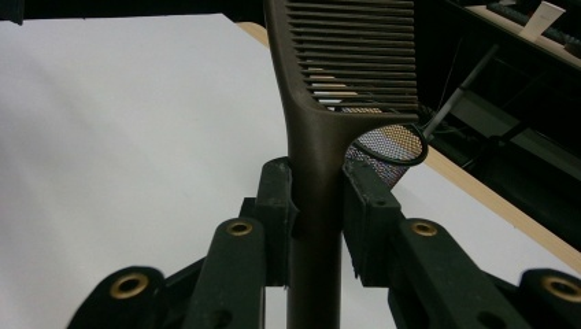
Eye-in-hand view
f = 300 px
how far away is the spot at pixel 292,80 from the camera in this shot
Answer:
0.092 m.
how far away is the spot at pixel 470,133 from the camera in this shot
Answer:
1.702 m.
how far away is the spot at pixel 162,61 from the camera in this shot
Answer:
0.408 m.
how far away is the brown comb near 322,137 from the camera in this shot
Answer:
0.089 m.
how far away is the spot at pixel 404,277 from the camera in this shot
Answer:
0.066 m.
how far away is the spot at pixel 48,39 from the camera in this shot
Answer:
0.365 m.
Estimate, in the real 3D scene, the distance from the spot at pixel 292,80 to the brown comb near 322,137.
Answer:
0.020 m.
